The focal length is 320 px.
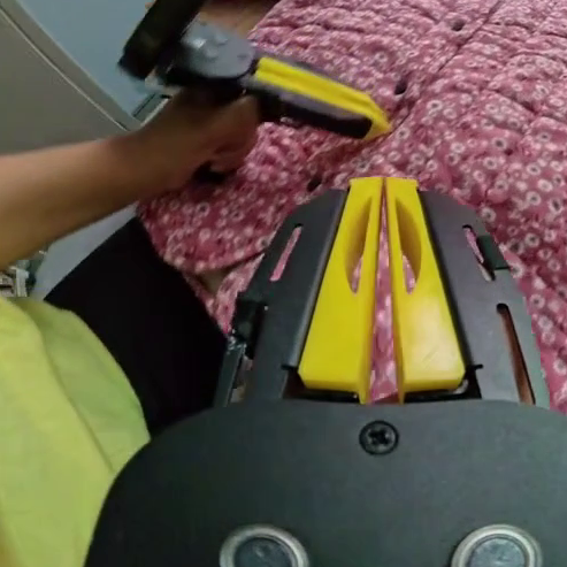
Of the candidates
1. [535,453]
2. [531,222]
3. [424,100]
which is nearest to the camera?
[535,453]

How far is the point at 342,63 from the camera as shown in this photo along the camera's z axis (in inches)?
11.54

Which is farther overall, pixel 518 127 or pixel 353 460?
pixel 518 127

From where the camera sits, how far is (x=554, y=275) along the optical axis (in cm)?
18.1

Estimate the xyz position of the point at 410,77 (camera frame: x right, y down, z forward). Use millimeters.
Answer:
(116, -201, 253)

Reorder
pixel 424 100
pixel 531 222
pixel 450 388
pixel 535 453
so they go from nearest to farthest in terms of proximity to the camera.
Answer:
1. pixel 535 453
2. pixel 450 388
3. pixel 531 222
4. pixel 424 100

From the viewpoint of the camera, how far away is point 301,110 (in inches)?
7.97

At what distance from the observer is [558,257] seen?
178 mm

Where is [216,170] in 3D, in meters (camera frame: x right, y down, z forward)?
(-0.066, -0.100, 0.290)

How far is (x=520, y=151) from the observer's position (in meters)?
0.197

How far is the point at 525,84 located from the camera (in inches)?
7.77

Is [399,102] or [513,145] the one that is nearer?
[513,145]

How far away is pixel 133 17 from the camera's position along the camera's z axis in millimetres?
1143

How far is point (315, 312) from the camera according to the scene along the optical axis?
0.259 ft

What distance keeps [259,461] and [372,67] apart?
13.83 inches

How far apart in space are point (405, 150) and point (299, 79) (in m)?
0.114

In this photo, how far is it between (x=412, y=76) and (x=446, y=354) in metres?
0.300

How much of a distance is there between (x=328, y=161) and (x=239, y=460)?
0.278 metres

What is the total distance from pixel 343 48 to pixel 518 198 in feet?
0.860

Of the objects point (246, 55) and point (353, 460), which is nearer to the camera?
point (353, 460)

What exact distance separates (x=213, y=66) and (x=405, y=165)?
0.573ft

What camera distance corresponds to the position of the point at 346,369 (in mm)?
69

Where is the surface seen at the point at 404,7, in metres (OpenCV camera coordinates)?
(0.129, -0.336, 0.275)
